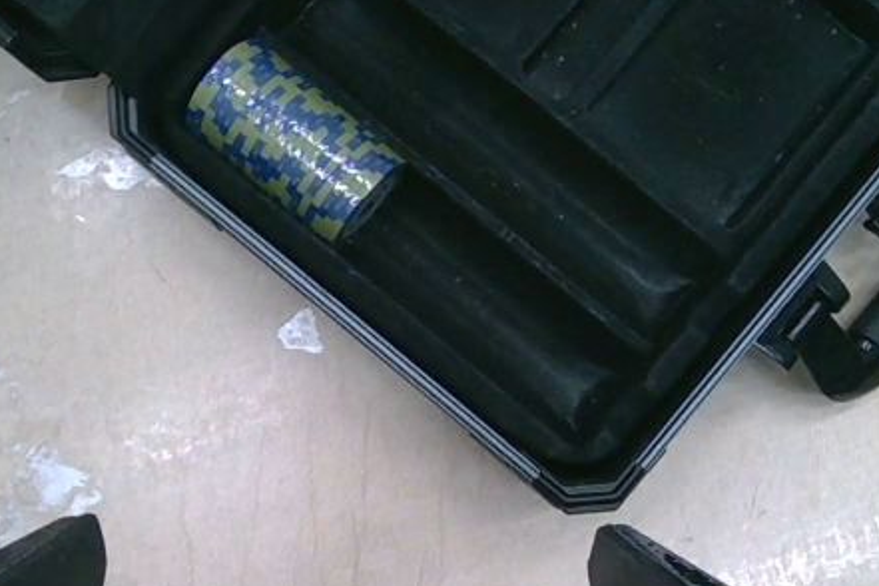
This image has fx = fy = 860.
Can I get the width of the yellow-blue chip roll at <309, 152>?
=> 37 millimetres
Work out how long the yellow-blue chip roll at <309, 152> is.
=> 69 millimetres
